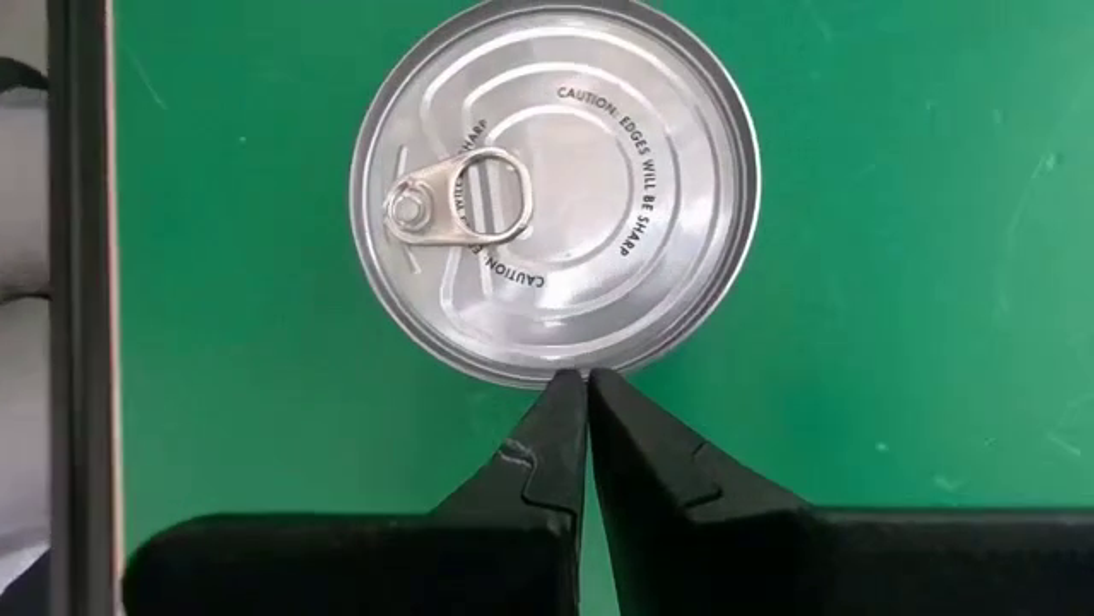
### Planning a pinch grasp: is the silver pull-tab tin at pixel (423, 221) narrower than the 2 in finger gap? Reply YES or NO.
YES

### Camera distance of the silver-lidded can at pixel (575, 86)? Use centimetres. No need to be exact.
approximately 12 cm

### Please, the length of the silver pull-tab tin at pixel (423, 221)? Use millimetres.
approximately 31 mm

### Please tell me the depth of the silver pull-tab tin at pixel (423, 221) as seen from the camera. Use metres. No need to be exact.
approximately 0.12 m

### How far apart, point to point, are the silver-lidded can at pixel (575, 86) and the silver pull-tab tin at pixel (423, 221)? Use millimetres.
approximately 43 mm

